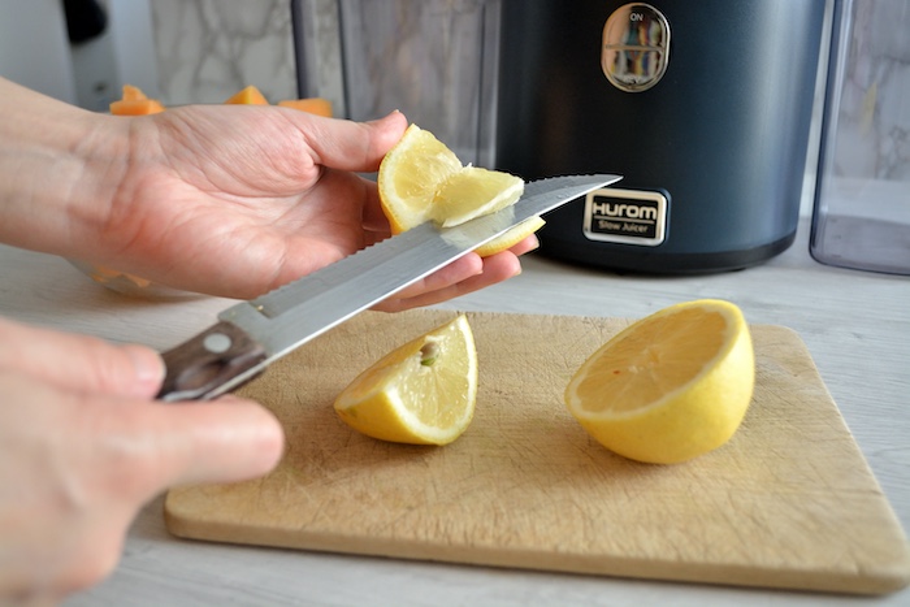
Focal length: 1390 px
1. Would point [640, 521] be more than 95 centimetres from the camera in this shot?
no
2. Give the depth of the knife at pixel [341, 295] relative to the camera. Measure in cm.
About 55.6 centimetres from the camera.
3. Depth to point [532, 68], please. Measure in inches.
I'd say 29.6 inches.
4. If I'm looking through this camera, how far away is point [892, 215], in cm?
Roughly 77.6 centimetres.
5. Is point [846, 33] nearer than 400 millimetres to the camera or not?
no
